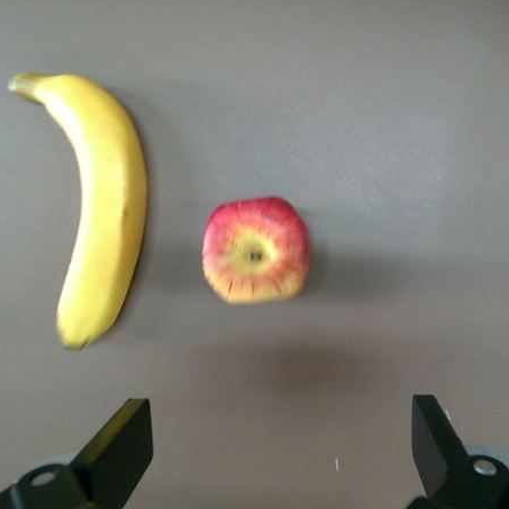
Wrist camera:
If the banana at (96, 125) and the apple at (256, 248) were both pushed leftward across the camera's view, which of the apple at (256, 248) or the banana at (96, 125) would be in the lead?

the banana

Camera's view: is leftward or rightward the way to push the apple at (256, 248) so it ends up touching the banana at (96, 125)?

leftward

